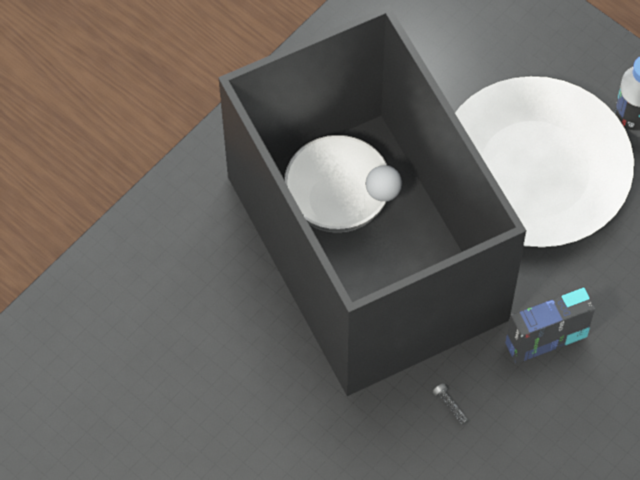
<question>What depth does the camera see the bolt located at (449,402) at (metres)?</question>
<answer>2.19</answer>
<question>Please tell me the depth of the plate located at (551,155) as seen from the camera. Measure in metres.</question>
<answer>2.33</answer>
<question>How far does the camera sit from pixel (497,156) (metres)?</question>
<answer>2.33</answer>
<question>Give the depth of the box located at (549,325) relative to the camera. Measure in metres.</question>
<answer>2.15</answer>
